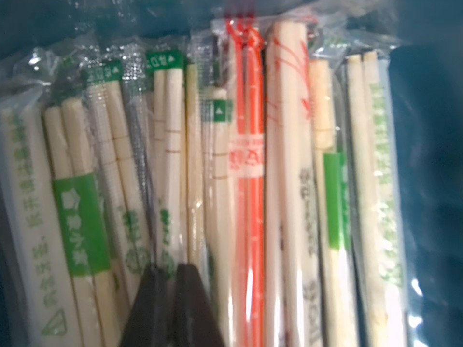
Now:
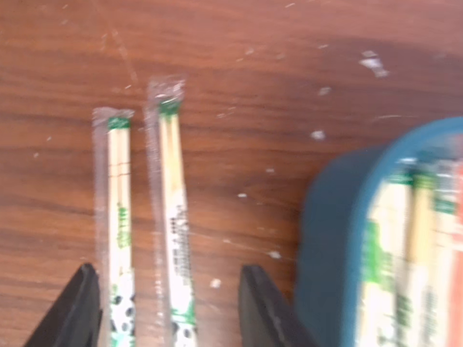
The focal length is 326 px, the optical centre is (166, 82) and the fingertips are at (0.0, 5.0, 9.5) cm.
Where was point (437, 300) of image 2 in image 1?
[221, 266]
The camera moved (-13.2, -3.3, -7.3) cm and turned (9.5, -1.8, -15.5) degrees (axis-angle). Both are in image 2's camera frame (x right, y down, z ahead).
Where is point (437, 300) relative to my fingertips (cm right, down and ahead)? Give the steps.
In image 1: (221, 266)
Lens distortion: small
Without the rotation = (221, 266) rotated by (-9.5, 1.8, 15.5) degrees = (173, 357)
Parallax in x = 173 - 437 = -264 px
Pixels from centre = 173 - 166 = 7 px
Depth = (focal length × move right - pixels from centre × move ahead) / parallax = (326 × (-13.2) - 7 × (-7.3)) / (-264) = (-4303.2 - (-51.1)) / (-264) = -4252.1 / (-264) = 16.1 cm
Right of the camera ≈ 13.5 cm
Down from the camera ≈ 10.1 cm
Offset = (right, down, depth) - fingertips = (13.5, 10.1, 16.1) - (0.0, 5.0, 9.5) = (13.5, 5.1, 6.6) cm
Would the fingertips close on that exact spot? no
